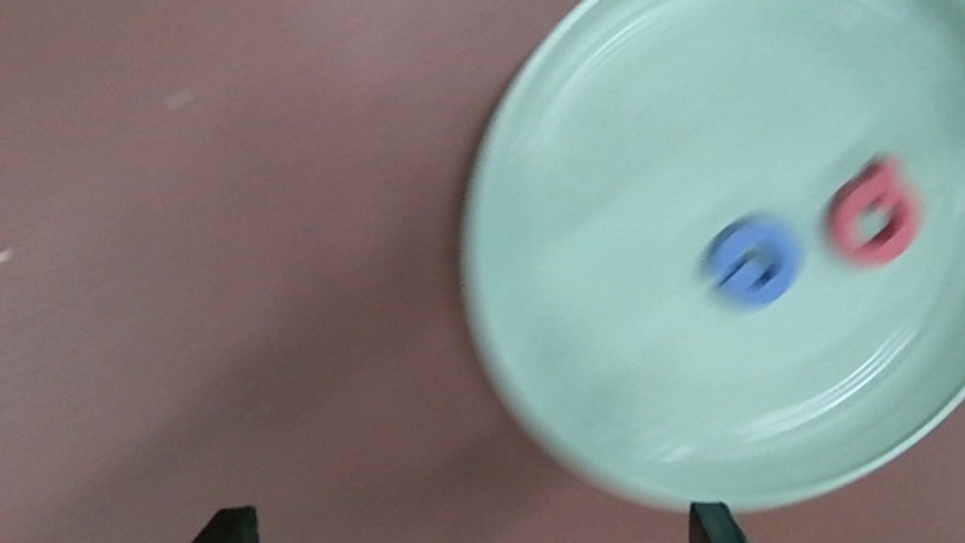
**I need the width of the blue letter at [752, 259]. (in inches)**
1.3 inches

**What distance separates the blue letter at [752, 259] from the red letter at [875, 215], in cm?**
4.8 centimeters

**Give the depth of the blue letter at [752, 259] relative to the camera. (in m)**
0.258 meters

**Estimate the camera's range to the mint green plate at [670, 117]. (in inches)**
9.7 inches

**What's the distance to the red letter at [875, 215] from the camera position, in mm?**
261 millimeters

